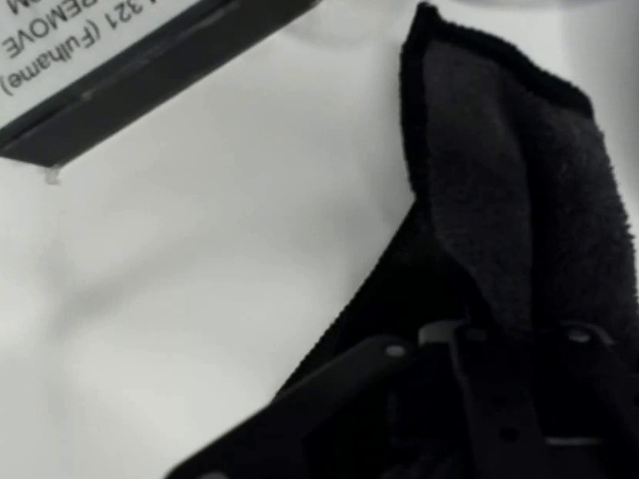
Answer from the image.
Question: Compute the depth of the black towel at x=488, y=169 in camera coordinates.
Answer: About 0.133 meters.

Question: Compute the depth of the spot at x=398, y=180 in camera coordinates.
Answer: About 0.182 meters.

Question: Compute the depth of the spot at x=30, y=399 in camera coordinates.
Answer: About 0.202 meters.

Question: Compute the depth of the spot at x=622, y=239 in camera coordinates.
Answer: About 0.133 meters.

Question: Compute the depth of the spot at x=0, y=357 in camera coordinates.
Answer: About 0.204 meters.

Question: Compute the depth of the spot at x=39, y=243 in camera coordinates.
Answer: About 0.202 meters.

Question: What's the depth of the spot at x=638, y=236 in this frame?
Answer: About 0.169 meters.

